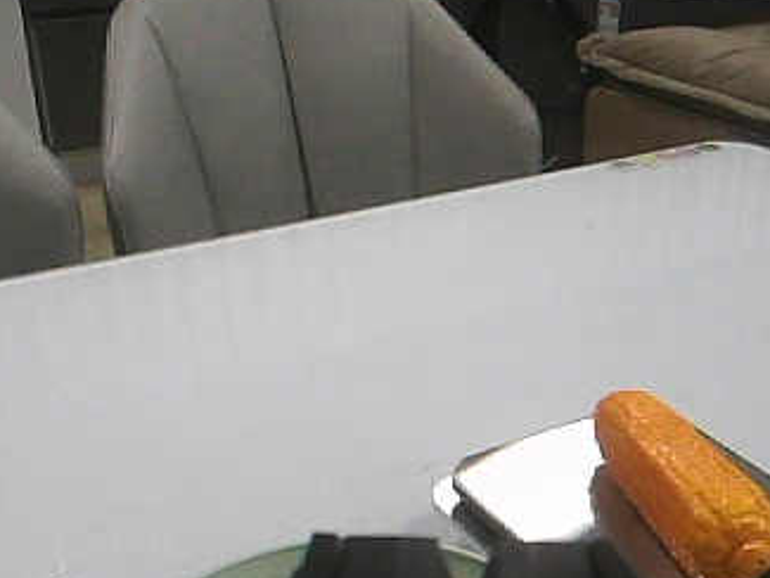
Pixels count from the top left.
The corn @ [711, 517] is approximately 4.5 cm in width.
